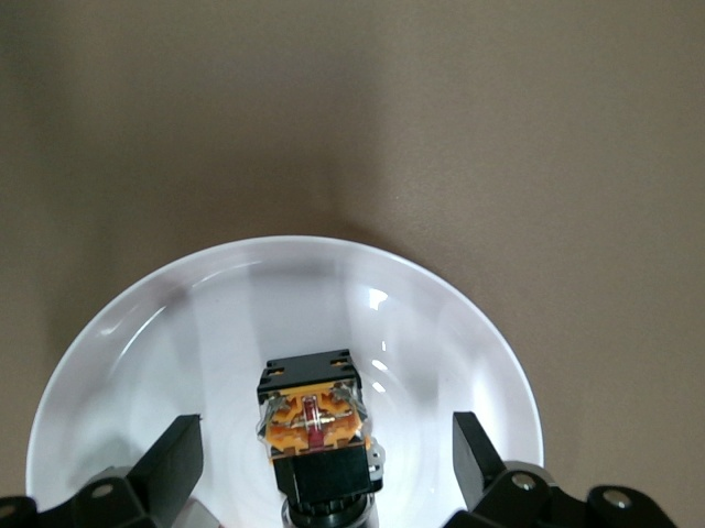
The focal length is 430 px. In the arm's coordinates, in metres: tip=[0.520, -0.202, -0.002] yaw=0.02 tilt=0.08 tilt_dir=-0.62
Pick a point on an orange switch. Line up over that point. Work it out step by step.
Orange switch: at (316, 435)
Going straight down, the gripper lands at: (326, 420)
Offset right in the image ≈ -0.003 m
Offset up in the image ≈ 0.008 m, ignoring height (the point only appears below the landing spot because of the viewpoint)
Image right, in the arm's axes = (cos(yaw), sin(yaw)) = (cos(0.02), sin(0.02)) = (1.000, 0.020)
Image up, in the arm's axes = (-sin(yaw), cos(yaw)) = (-0.020, 1.000)
Move = offset right × image right + offset up × image up = -0.003 × (1.000, 0.020) + 0.008 × (-0.020, 1.000) = (-0.003, 0.008) m
Goal = tip + move = (0.520, -0.202) + (-0.003, 0.008) = (0.517, -0.194) m
Distance to move = √((-0.003)² + 0.008²) = 0.009 m
Lined up to begin with (within 0.02 m)? 0.009 < 0.02, so yes
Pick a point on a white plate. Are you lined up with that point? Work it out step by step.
White plate: at (144, 331)
Going straight down, the gripper lands at: (326, 420)
Offset right in the image ≈ -0.064 m
Offset up in the image ≈ 0.038 m
Image right, in the arm's axes = (cos(yaw), sin(yaw)) = (cos(0.02), sin(0.02)) = (1.000, 0.020)
Image up, in the arm's axes = (-sin(yaw), cos(yaw)) = (-0.020, 1.000)
Move = offset right × image right + offset up × image up = -0.064 × (1.000, 0.020) + 0.038 × (-0.020, 1.000) = (-0.065, 0.037) m
Goal = tip + move = (0.520, -0.202) + (-0.065, 0.037) = (0.455, -0.165) m
Distance to move = √((-0.065)² + 0.037²) = 0.075 m
Lined up (within 0.02 m)? 0.075 ≥ 0.02, so no
